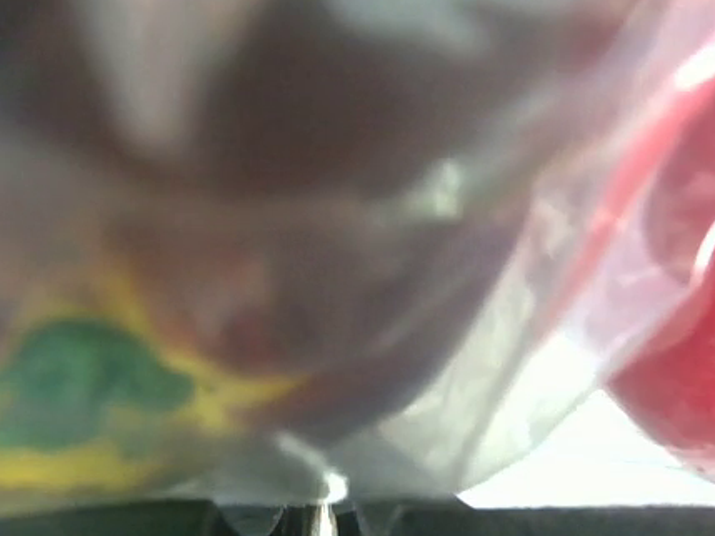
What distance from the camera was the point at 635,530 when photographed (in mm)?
33

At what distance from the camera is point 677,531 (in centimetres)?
3.3

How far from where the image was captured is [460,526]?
0.107ft

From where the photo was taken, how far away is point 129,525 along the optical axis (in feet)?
0.105
